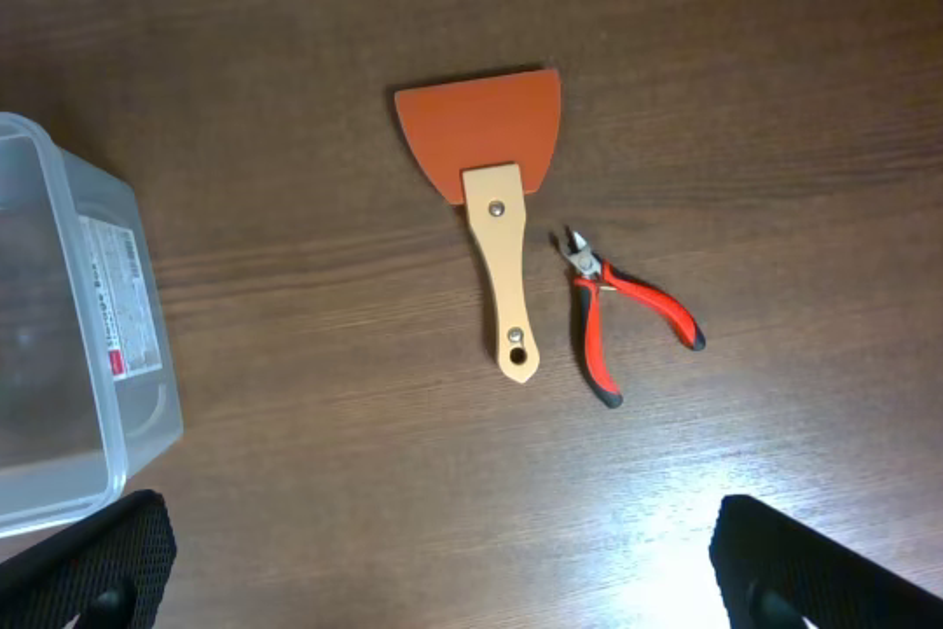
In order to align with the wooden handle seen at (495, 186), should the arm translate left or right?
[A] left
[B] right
B
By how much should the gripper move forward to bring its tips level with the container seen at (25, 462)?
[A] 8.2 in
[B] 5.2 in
A
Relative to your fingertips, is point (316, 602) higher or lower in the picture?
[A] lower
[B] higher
A
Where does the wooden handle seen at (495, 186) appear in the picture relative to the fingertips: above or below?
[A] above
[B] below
A
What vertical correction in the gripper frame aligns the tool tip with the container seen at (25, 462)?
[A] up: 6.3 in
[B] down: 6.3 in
B
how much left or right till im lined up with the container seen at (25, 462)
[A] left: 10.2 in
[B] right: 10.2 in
A
